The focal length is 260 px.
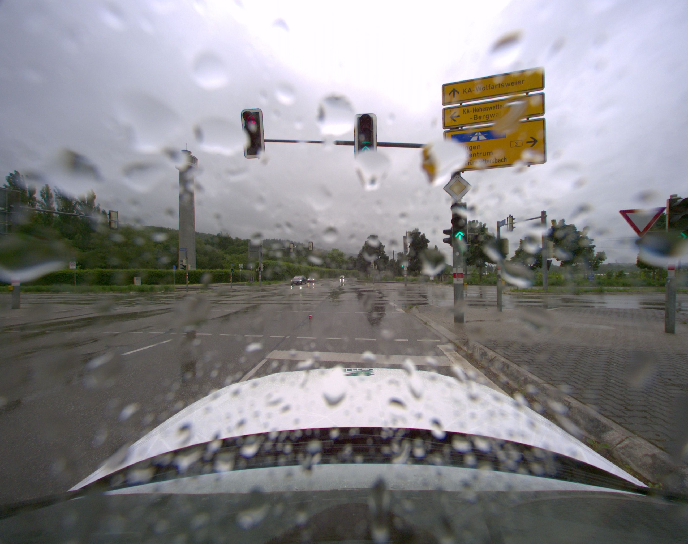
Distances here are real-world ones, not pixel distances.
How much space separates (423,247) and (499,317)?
3750 centimetres

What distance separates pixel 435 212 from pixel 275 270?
149ft

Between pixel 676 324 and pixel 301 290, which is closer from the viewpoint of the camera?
pixel 676 324

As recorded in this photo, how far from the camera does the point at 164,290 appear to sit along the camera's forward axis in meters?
26.0

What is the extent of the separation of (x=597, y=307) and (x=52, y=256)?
11478 cm

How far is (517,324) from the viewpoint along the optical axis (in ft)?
23.7

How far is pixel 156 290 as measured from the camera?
25.7 meters

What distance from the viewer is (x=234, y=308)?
1165 centimetres

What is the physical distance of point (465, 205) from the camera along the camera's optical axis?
24.9ft

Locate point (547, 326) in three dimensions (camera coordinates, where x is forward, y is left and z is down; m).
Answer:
(6.91, -5.33, 1.48)

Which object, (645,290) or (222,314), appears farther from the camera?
(645,290)

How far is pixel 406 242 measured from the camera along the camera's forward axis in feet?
109

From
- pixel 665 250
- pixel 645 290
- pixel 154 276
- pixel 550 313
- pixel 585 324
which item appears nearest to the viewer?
pixel 585 324

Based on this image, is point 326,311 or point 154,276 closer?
point 326,311

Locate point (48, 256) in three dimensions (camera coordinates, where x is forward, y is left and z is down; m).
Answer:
(73.39, 85.56, -3.96)

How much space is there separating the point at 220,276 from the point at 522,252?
58819 millimetres

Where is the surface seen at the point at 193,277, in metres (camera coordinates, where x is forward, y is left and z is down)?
(45.85, 27.62, 1.22)

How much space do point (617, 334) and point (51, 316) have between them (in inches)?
754

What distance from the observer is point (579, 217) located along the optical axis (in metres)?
7.31

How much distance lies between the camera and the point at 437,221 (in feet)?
25.8

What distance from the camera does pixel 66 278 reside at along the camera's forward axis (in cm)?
3954

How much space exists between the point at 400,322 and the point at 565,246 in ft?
127

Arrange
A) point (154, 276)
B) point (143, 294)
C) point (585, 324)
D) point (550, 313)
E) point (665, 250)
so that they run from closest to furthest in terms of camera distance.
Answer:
point (585, 324)
point (550, 313)
point (143, 294)
point (665, 250)
point (154, 276)
